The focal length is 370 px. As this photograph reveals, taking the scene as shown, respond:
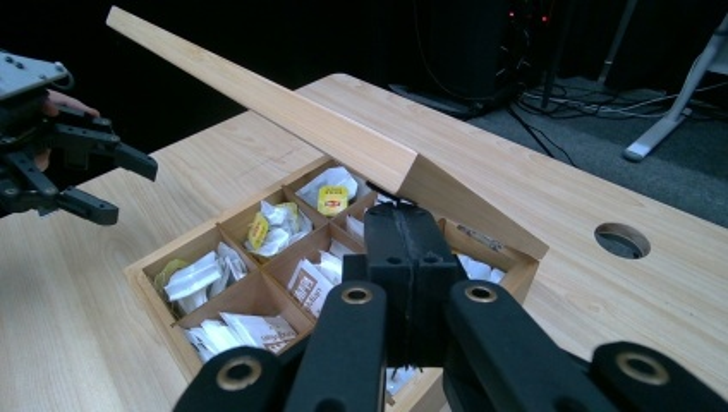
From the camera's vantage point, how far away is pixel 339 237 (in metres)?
0.317

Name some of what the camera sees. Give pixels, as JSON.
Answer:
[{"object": "tilted lid", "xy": [284, 110]}]

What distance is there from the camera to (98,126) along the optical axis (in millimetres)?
347

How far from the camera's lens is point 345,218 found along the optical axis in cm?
32.5

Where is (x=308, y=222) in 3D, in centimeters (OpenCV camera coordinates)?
(-5.1, 1.5, 34.4)

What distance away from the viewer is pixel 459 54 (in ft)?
5.680

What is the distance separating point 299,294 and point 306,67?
3.957 feet

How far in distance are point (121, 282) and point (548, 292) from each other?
418mm

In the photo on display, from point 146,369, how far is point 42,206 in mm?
156

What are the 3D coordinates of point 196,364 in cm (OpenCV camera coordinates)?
(-10.4, 9.9, 23.1)

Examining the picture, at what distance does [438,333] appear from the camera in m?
0.079

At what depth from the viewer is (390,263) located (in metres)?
0.077

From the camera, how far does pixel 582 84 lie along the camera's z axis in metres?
2.084

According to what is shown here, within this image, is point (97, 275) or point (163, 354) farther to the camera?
point (97, 275)

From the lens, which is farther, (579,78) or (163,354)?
(579,78)

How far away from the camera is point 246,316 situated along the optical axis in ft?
0.905

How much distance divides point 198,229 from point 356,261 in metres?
0.270

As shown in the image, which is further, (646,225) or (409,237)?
(646,225)
